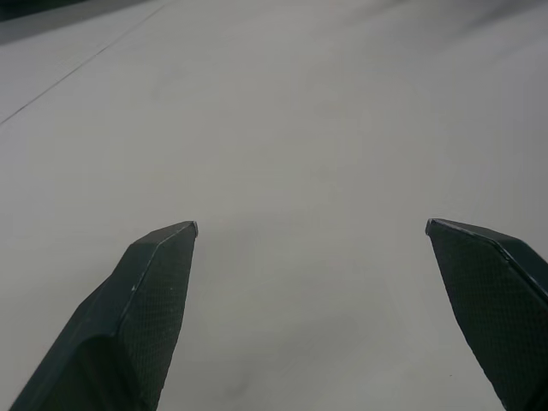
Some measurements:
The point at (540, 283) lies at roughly 60 mm from the camera.
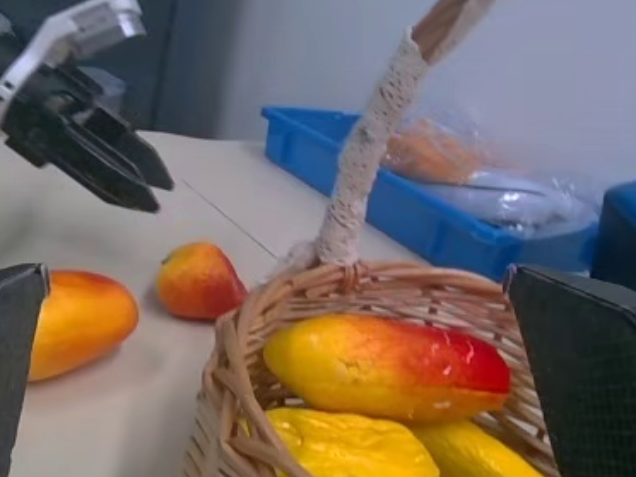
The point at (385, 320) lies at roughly 316 mm from the camera.
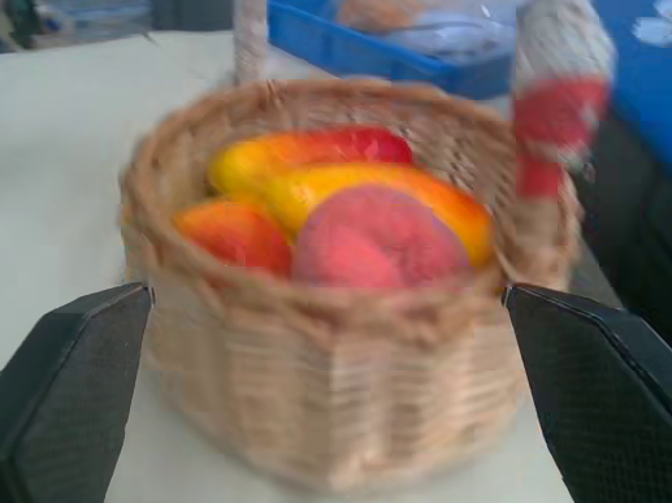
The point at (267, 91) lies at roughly 289 mm from the camera.
